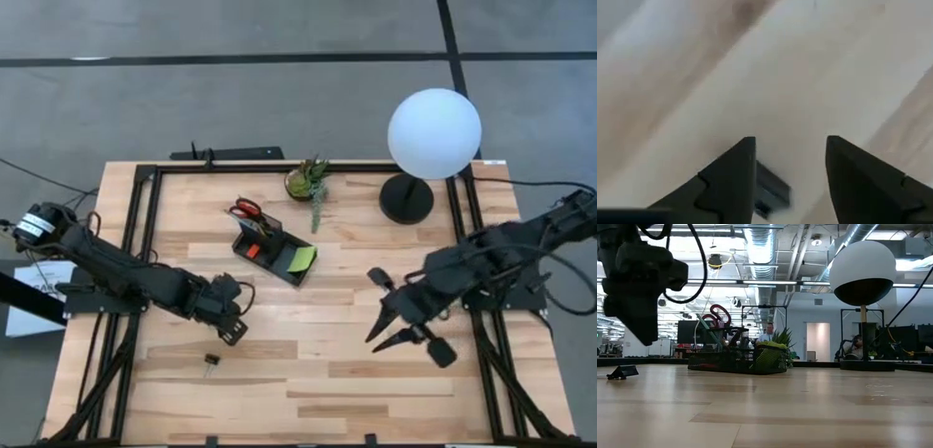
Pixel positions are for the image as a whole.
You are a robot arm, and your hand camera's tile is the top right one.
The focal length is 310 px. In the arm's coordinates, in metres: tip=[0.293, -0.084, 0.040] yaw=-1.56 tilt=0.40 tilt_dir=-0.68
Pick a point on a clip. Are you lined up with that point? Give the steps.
Clip: at (769, 190)
Spot straight below the gripper: (760, 131)
Gap right in the image ≈ 0.004 m
Gap up in the image ≈ -0.029 m
Image right, in the arm's axes = (cos(yaw), sin(yaw)) = (cos(-1.56), sin(-1.56)) = (0.011, -1.000)
Image up, in the arm's axes = (-sin(yaw), cos(yaw)) = (1.000, 0.011)
Move = gap right × image right + gap up × image up = 0.004 × (0.011, -1.000) + (-0.029) × (1.000, 0.011) = (-0.029, -0.004) m
New position = tip + move = (0.293, -0.084) + (-0.029, -0.004) = (0.264, -0.088) m
Length of the move = √((-0.029)² + (-0.004)²) = 0.029 m
Lined up (within 0.02 m)? 0.029 ≥ 0.02, so no
